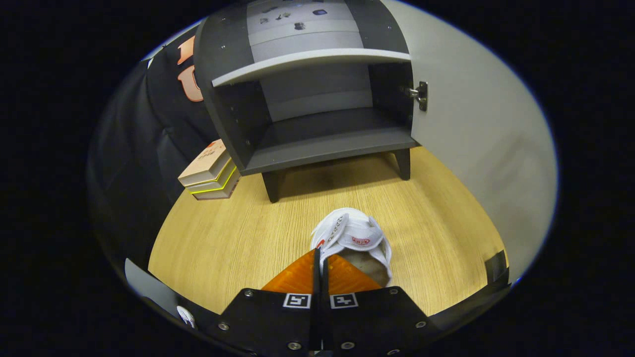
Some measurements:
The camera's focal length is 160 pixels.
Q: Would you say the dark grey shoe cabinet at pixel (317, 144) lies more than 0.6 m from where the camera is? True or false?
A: false
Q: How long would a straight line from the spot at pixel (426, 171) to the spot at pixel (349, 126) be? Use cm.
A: Somewhere around 22.4 cm.
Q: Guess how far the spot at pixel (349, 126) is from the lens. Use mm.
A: Depth: 335 mm.
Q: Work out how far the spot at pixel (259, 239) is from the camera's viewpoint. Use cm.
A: Its depth is about 28.4 cm.
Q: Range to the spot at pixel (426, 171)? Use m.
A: Maybe 0.338 m.
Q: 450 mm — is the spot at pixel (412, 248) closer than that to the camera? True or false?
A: true
